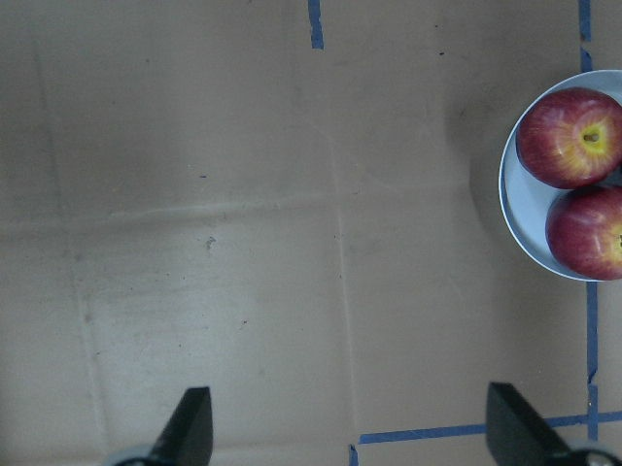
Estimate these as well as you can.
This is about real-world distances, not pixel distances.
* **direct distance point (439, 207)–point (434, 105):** 92mm
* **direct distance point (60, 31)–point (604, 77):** 474mm
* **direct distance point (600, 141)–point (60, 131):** 450mm
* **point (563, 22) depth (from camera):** 394mm
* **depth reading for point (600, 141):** 338mm
